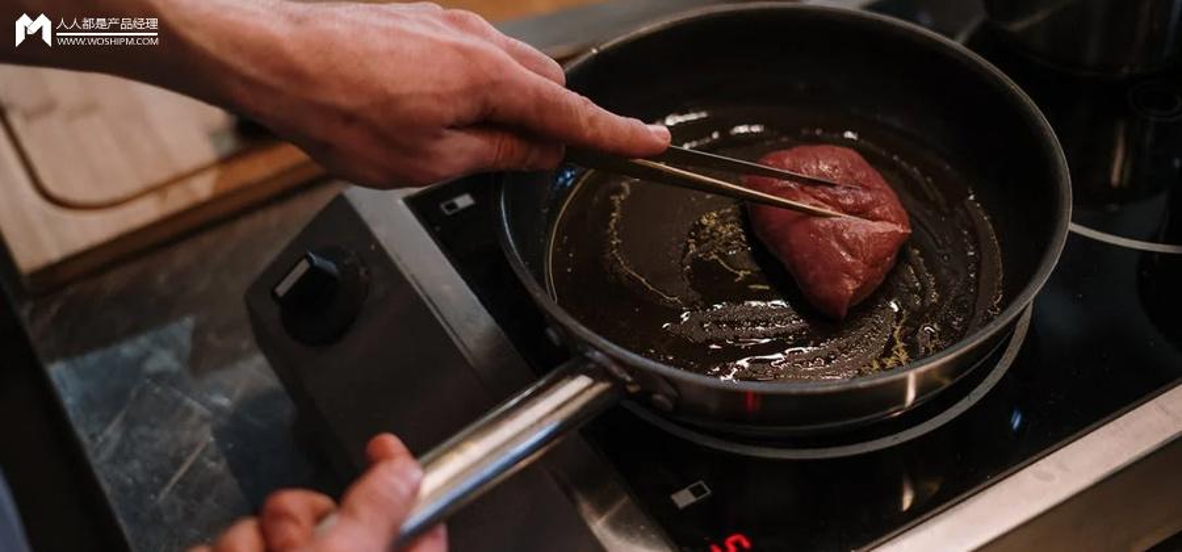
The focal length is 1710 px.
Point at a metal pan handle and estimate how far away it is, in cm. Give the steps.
Pixel: (508, 440)
Edges: (398, 535), (603, 369)
Apparent span = √((603 - 398)² + (535 - 369)²) = 264 px
Physical span ≈ 11.2 cm
Distance from the camera = focal length · physical span / apparent span = 1710 · 11.2 / 264 = 72.5 cm
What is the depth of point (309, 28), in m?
0.795
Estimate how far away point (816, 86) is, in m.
0.971
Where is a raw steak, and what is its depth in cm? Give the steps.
Pixel: (831, 241)
Edges: (795, 147), (864, 297)
Apparent span = √((864 - 795)² + (297 - 147)²) = 165 px
Physical span ≈ 8.4 cm
Distance from the camera = focal length · physical span / apparent span = 1710 · 8.4 / 165 = 87.1 cm
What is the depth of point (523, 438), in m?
0.733
